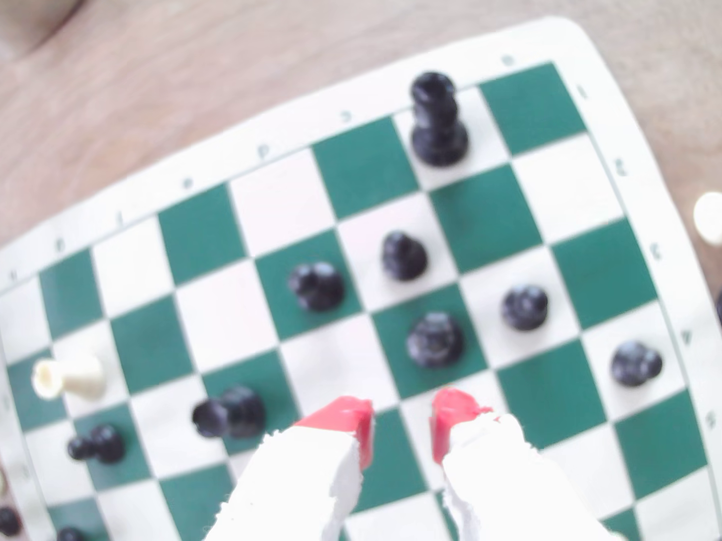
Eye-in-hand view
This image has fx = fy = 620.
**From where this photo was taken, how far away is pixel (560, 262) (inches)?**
Roughly 9.2 in from the viewpoint.

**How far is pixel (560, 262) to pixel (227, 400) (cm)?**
Estimated: 13.8 cm.

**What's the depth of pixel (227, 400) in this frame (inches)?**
Its depth is about 8.8 in.

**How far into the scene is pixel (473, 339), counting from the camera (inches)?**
I'd estimate 9.2 in.

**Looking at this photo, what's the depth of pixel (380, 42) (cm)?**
Somewhere near 26.2 cm.

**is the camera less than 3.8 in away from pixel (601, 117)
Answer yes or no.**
no

